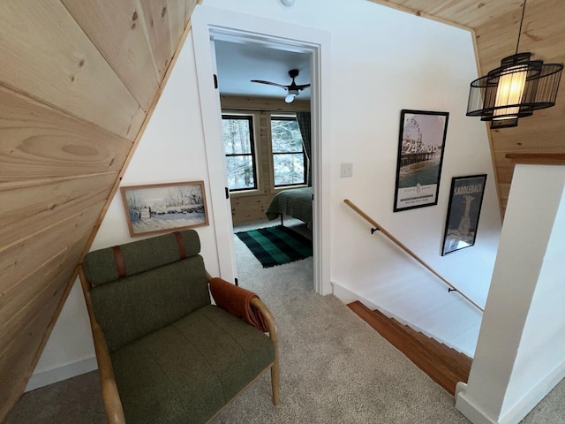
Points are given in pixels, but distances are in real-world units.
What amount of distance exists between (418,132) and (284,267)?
1.93 metres

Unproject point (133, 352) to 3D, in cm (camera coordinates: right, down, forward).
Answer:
(-70, 66, 109)

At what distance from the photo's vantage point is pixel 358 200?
203 centimetres

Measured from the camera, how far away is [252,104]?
4.33 m

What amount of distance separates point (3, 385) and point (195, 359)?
95 centimetres

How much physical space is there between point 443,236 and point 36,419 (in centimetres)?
352

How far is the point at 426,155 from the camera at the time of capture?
86.3 inches

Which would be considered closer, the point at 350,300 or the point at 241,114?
the point at 350,300

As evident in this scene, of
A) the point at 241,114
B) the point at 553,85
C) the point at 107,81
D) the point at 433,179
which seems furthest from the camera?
the point at 241,114

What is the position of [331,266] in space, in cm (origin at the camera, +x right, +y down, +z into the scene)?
(44, 48, 207)

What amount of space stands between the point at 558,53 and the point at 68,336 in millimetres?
3853

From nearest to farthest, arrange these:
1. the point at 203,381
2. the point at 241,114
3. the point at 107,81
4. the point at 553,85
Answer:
the point at 107,81, the point at 203,381, the point at 553,85, the point at 241,114

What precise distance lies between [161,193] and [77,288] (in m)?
0.73

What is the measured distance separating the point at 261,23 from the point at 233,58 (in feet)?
4.55

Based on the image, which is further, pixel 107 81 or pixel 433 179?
pixel 433 179

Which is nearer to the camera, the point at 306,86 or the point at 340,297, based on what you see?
the point at 340,297

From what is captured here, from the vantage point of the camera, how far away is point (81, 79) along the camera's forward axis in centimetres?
50

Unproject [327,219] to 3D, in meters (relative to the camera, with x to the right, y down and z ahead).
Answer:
(0.38, 0.06, 1.94)

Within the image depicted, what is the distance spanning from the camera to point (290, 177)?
5156 mm

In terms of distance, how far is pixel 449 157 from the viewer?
91.9 inches

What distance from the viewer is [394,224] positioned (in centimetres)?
227

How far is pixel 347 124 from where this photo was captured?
1818mm

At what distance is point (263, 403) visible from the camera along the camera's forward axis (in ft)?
4.10
